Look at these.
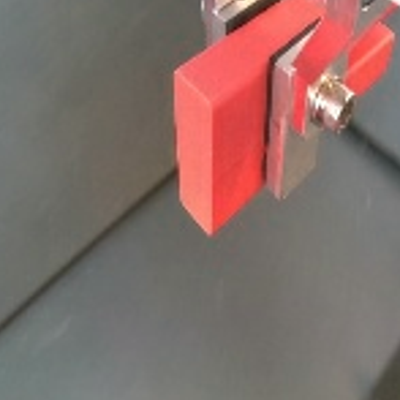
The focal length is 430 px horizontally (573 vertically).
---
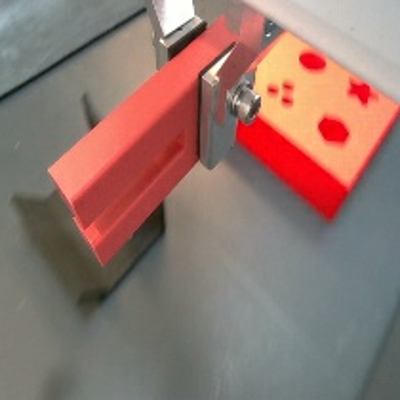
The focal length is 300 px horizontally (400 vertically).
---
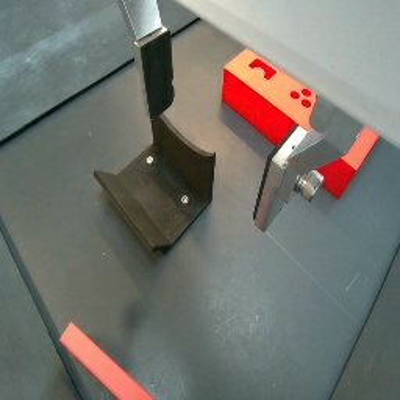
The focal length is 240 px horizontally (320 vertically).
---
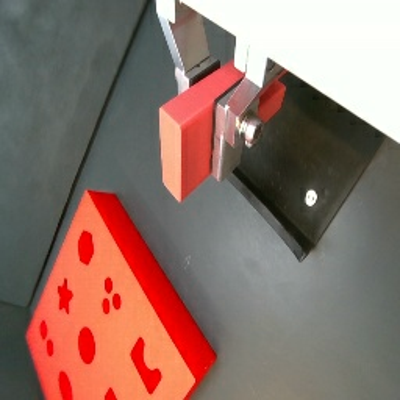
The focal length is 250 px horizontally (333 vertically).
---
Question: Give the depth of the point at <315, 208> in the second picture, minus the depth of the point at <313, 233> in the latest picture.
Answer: 11.8cm.

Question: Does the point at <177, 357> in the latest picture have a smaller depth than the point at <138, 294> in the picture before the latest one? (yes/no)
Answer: Yes.

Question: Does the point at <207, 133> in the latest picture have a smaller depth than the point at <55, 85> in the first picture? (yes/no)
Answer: Yes.

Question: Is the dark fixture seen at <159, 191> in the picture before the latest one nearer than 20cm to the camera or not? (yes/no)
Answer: No.

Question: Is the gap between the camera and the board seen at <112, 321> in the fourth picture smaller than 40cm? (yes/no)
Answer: Yes.

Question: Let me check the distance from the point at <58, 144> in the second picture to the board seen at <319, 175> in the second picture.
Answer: 31.8cm.

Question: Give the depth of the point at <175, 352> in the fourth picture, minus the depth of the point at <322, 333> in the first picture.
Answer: -5.1cm.

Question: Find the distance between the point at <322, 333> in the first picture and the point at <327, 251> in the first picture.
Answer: 5.4cm.

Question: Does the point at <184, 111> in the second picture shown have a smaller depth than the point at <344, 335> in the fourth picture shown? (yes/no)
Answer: Yes.

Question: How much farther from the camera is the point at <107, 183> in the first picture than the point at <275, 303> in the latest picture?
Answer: 9.4cm.

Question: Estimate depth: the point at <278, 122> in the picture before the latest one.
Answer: 36.6cm.

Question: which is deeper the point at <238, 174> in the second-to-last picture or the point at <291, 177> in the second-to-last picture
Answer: The point at <238, 174> in the second-to-last picture.

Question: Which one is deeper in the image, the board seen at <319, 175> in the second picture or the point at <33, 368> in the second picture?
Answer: The board seen at <319, 175> in the second picture.

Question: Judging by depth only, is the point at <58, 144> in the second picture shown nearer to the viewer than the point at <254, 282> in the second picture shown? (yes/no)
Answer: No.

